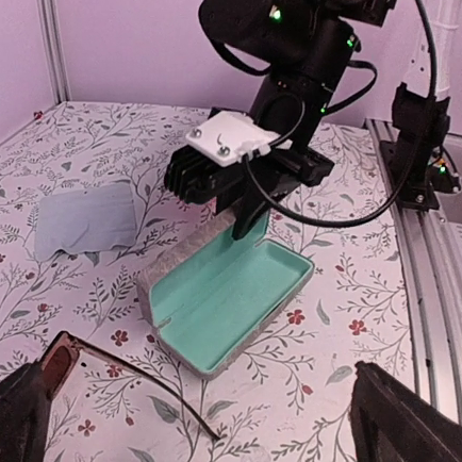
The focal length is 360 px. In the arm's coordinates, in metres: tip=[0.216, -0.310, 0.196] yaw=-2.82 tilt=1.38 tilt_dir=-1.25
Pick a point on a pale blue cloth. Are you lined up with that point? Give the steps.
Pale blue cloth: at (93, 219)
Where the gripper would land if lowered vertically: below the image
Gap right in the image ≈ -0.142 m
Gap up in the image ≈ 0.312 m
Image right, in the arm's axes = (cos(yaw), sin(yaw)) = (cos(-2.82), sin(-2.82)) = (-0.949, -0.316)
Image up, in the arm's axes = (-sin(yaw), cos(yaw)) = (0.316, -0.949)
Move = gap right × image right + gap up × image up = -0.142 × (-0.949, -0.316) + 0.312 × (0.316, -0.949) = (0.233, -0.251) m
Target = tip + move = (0.216, -0.310) + (0.233, -0.251) = (0.449, -0.561) m
Length of the move = √(0.233² + (-0.251)²) = 0.342 m
Lined up (within 0.02 m)? 0.342 ≥ 0.02, so no
